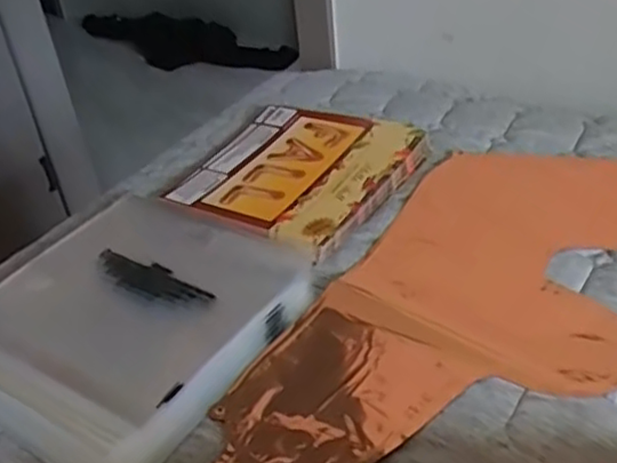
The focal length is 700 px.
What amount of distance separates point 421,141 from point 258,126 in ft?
0.542

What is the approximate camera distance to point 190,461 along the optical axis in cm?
41.4

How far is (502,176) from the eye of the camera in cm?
61.2

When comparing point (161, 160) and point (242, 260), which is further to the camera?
point (161, 160)

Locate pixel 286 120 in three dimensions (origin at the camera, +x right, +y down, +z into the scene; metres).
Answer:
(-0.023, -0.114, 0.721)

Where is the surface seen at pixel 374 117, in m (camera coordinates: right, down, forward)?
(0.068, -0.119, 0.735)

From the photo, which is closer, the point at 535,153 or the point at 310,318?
the point at 310,318

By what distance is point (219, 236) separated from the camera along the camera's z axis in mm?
571

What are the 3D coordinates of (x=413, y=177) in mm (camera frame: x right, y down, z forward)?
(94, -48, 637)

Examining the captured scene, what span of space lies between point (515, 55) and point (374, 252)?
0.693m

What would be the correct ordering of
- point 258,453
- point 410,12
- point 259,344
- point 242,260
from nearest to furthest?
point 258,453 → point 259,344 → point 242,260 → point 410,12

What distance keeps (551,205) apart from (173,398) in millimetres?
339

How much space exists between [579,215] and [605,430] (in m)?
0.208

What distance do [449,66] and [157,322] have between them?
78.1 cm

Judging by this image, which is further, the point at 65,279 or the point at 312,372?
the point at 65,279

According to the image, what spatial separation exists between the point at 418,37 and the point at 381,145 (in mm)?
503

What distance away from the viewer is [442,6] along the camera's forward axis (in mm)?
1085

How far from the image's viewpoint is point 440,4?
3.554 feet

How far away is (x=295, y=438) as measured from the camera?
0.414m

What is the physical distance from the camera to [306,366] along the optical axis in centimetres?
45.1

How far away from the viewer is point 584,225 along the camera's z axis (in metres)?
0.554

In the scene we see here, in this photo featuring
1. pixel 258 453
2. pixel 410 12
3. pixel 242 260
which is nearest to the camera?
pixel 258 453

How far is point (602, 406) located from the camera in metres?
0.420
